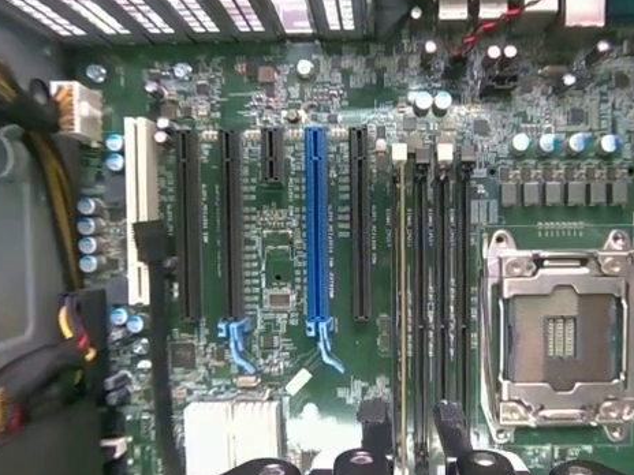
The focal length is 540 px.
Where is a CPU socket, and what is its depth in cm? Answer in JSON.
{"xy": [560, 324], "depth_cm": 25.7}
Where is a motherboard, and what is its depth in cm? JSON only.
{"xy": [411, 221], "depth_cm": 25.7}
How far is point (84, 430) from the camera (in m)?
0.228
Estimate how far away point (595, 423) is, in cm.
25.7
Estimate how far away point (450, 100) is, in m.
0.249
